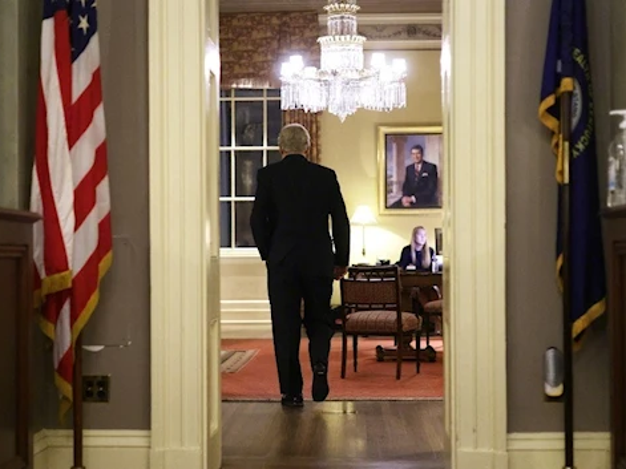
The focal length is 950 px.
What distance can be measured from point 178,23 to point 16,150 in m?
0.84

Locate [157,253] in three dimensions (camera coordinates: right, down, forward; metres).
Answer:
(-0.64, 0.08, 3.92)

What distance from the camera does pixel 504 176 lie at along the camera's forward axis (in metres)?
3.86

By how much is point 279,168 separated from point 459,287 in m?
1.95

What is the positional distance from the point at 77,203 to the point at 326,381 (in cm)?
245

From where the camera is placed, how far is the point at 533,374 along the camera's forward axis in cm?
390

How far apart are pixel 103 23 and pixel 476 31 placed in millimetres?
1555

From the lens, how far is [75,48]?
3.78 metres

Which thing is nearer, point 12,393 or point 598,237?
point 12,393

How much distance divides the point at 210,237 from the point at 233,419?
5.59 feet

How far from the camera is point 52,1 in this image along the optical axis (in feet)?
12.3

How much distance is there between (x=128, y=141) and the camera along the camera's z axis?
399 cm

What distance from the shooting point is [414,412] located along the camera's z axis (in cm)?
562

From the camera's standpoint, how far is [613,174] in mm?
3530

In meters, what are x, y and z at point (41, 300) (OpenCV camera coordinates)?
(-1.05, 0.26, 3.70)

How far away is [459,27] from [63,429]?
2.34 metres

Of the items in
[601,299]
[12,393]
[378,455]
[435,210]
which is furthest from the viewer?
[435,210]

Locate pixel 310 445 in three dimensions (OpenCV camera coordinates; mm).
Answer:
(-13, 1040, 4680)

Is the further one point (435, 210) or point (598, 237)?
point (435, 210)

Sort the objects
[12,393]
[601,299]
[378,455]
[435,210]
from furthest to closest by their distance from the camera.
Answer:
1. [435,210]
2. [378,455]
3. [601,299]
4. [12,393]

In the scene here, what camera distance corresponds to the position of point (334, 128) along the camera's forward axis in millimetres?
10538

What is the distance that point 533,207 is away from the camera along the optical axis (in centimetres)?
392
